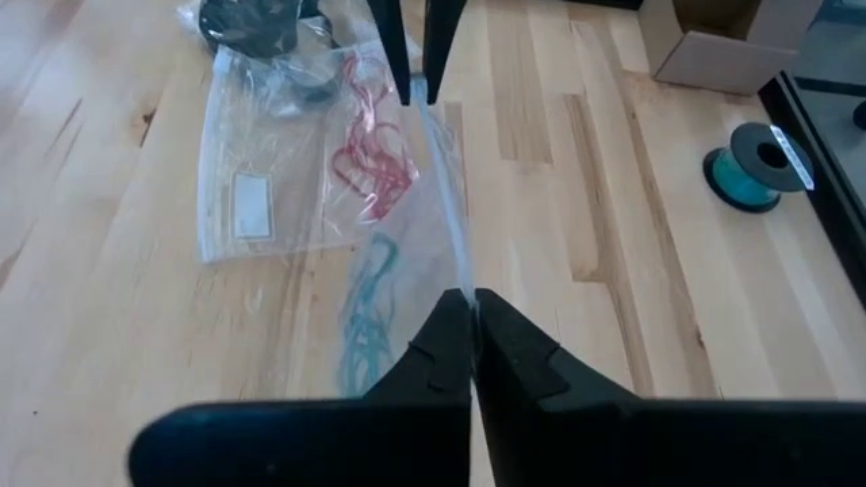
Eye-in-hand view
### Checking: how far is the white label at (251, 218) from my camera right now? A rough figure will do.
The camera is 0.29 metres from the white label at (251, 218).

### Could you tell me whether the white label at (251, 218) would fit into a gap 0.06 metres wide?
Yes.

